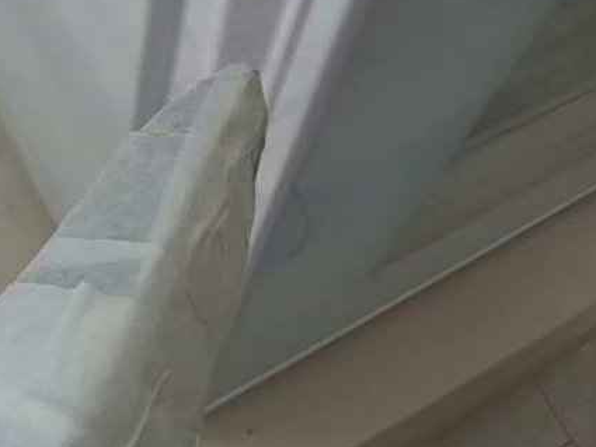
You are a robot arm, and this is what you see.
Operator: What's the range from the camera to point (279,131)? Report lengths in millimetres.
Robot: 172
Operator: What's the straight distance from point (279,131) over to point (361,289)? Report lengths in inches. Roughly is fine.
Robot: 6
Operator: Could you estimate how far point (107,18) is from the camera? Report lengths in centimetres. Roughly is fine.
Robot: 23
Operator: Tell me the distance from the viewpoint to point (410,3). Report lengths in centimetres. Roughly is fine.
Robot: 14
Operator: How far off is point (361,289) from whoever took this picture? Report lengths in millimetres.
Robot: 323
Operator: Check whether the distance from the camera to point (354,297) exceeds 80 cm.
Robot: no
